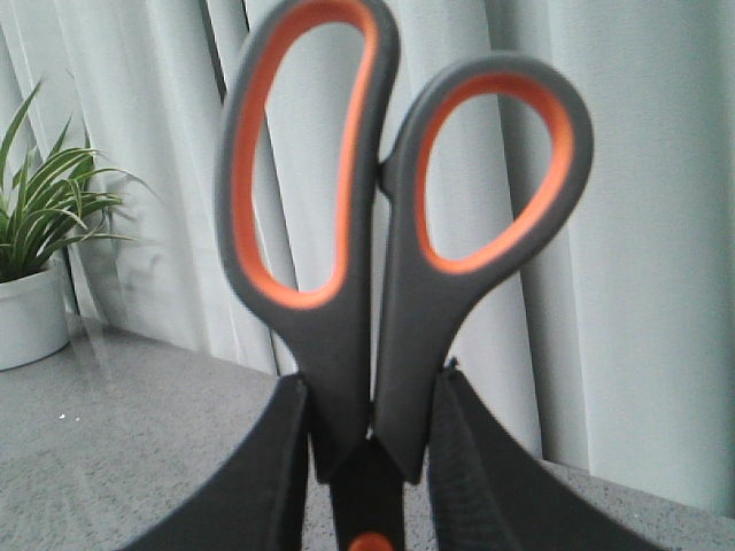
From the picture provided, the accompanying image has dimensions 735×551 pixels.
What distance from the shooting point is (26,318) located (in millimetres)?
802

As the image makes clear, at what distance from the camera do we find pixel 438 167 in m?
0.439

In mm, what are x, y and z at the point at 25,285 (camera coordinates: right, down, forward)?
(-486, 30, 797)

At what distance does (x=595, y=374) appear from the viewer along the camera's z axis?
1.379ft

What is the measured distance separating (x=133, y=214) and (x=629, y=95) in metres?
0.657

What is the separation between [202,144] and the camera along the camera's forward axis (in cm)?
64.4

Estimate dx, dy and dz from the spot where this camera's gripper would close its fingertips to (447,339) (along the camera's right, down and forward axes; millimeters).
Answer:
(15, -16, 1)

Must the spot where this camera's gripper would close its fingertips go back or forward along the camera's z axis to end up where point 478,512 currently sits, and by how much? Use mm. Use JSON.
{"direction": "back", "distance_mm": 48}

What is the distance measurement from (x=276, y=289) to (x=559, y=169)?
2.63 inches

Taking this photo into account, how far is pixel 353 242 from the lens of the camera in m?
0.117

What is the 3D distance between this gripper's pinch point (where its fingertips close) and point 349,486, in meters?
0.015

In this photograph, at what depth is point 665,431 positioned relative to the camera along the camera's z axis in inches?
15.98

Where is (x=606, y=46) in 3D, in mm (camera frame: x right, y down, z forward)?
(147, -136, 355)

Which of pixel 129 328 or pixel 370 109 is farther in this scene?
pixel 129 328

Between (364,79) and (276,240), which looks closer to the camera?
(364,79)

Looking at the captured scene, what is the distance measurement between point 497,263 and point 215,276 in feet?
2.081

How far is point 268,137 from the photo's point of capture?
0.592m

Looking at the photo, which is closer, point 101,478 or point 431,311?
point 431,311

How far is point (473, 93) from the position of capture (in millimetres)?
119

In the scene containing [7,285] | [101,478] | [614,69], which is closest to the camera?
[614,69]

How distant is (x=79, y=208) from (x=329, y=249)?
15.57 inches

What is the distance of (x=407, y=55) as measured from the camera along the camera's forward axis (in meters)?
0.442

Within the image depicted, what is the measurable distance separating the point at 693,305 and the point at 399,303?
335 mm

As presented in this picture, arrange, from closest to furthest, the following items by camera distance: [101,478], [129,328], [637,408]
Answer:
1. [637,408]
2. [101,478]
3. [129,328]

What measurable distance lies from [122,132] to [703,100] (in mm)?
674

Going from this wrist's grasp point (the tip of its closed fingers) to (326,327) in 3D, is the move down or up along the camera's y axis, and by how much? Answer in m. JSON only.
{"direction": "up", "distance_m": 0.019}

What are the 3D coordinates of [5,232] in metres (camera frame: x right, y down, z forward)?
(-0.522, -0.044, 0.807)
